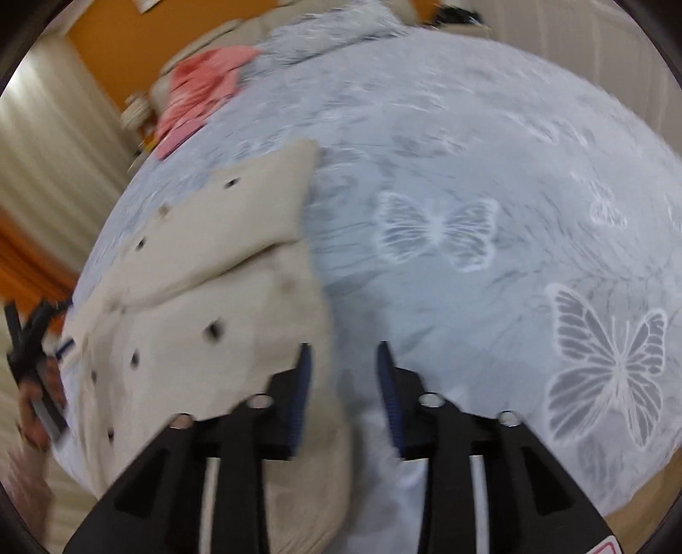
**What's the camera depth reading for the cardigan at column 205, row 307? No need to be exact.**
24 cm.

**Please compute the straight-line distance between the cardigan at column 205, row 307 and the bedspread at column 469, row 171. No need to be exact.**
30 cm.

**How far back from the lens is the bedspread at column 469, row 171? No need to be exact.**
23 cm.

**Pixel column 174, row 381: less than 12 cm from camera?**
No.

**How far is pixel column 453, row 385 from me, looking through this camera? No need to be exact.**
15 cm.

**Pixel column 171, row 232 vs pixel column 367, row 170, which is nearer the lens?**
Pixel column 367, row 170.

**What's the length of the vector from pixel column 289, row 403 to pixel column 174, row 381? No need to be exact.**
20 cm.

